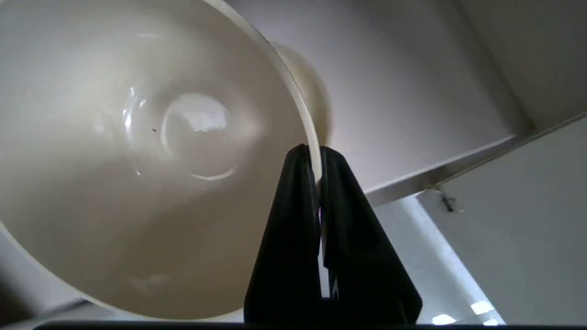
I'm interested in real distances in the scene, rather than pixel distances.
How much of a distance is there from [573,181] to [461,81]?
3.65 inches

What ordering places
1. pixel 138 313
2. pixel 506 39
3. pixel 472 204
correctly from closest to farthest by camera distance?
pixel 138 313, pixel 506 39, pixel 472 204

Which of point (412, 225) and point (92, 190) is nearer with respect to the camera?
point (92, 190)

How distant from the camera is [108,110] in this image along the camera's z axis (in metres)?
0.163

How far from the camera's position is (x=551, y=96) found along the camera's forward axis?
0.175m

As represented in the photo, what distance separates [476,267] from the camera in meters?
0.398

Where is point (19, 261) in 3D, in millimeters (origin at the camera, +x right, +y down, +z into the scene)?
(-231, 84, 253)

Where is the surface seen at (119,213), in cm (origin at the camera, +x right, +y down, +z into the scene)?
(-9.5, 2.8, 16.4)

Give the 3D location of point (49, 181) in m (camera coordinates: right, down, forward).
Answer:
(-0.122, 0.010, 0.149)

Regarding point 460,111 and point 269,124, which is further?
point 460,111

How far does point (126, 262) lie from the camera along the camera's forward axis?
15.3 centimetres

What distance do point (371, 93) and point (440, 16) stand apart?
8.1cm

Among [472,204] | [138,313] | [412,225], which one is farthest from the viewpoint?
[412,225]

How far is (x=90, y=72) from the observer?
150 mm

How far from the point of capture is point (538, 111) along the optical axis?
189mm

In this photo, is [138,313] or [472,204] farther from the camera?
[472,204]

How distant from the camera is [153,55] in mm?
152

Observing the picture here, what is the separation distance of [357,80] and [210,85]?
0.401 ft

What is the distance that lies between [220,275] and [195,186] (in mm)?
56

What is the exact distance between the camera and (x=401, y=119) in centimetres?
22.3

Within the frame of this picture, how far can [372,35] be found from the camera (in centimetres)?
24.1

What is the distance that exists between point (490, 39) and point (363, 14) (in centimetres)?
9.6

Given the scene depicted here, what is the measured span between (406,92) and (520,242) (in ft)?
0.571
